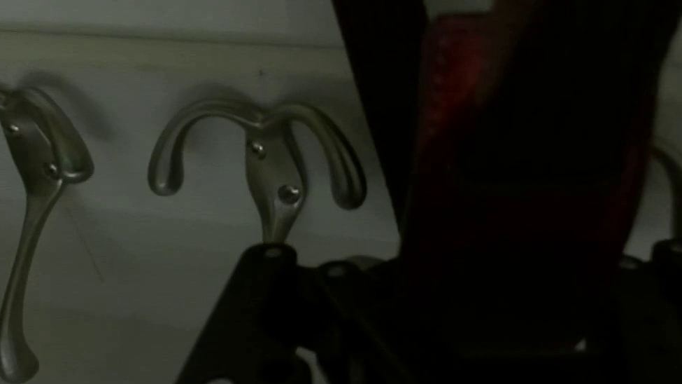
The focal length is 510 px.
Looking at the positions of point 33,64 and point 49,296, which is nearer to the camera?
point 33,64

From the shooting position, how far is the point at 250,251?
13.2 cm

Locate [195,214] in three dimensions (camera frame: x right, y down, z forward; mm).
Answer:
(-56, 9, 201)

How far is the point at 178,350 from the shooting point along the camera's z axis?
244 mm

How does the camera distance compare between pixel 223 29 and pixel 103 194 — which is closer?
pixel 223 29

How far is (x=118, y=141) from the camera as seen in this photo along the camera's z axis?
0.612 ft

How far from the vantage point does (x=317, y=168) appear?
174 mm

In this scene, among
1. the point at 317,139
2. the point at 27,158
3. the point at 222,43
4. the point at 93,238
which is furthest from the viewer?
the point at 93,238

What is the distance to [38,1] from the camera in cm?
18.2

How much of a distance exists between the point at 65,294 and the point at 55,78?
12.5 centimetres

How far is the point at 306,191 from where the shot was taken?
0.179m

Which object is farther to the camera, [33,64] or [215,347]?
[33,64]

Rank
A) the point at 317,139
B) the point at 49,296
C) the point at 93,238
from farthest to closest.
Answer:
1. the point at 49,296
2. the point at 93,238
3. the point at 317,139

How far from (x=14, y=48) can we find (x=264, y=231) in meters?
0.106

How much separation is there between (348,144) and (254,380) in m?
0.079

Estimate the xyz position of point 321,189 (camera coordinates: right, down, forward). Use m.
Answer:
(-0.007, -0.001, 0.179)

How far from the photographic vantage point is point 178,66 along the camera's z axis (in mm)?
164

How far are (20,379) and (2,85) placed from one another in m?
0.106

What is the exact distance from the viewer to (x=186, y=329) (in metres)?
0.251

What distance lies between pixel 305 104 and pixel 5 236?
6.67 inches

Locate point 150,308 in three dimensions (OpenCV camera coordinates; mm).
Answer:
(-89, 54, 248)

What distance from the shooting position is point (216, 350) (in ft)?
0.312

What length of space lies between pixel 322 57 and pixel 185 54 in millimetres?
45
